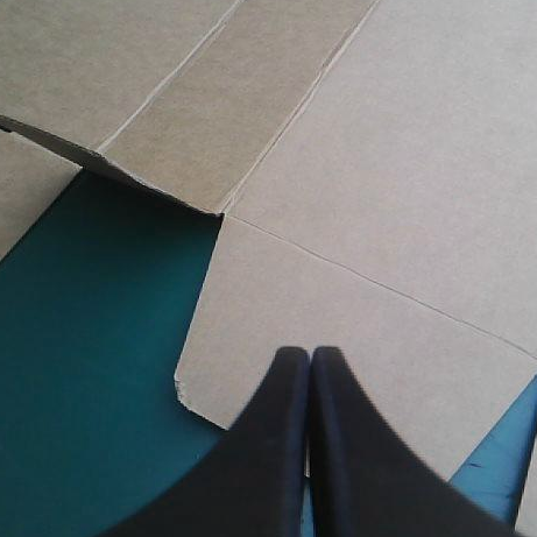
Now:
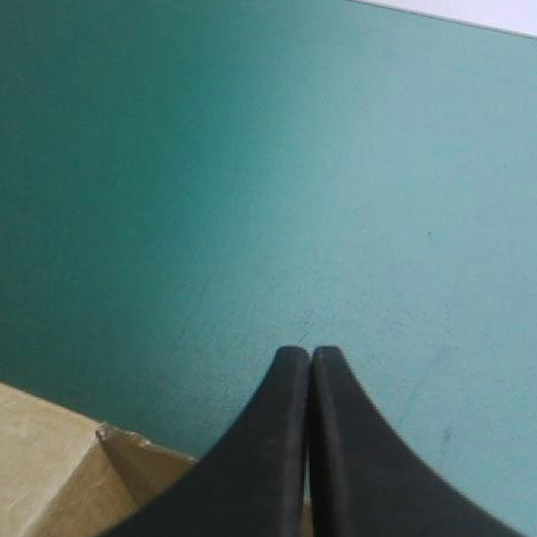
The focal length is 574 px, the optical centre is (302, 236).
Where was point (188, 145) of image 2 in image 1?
out of view
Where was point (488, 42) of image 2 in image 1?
out of view
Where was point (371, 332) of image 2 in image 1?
out of view
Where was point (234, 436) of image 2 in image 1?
on the gripper
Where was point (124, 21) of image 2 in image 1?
out of view
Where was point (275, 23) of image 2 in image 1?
out of view
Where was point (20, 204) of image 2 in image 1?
out of view
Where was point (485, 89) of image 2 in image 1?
out of view
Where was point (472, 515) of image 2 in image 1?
on the gripper
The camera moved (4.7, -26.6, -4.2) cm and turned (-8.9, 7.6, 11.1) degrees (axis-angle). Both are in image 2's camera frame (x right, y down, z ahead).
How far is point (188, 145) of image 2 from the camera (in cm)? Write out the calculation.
Match in image 1: out of view, so can't triangulate
Estimated depth ≈ 47.3 cm
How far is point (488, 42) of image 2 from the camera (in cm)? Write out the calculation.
Match in image 1: out of view, so can't triangulate
Estimated depth ≈ 50.6 cm
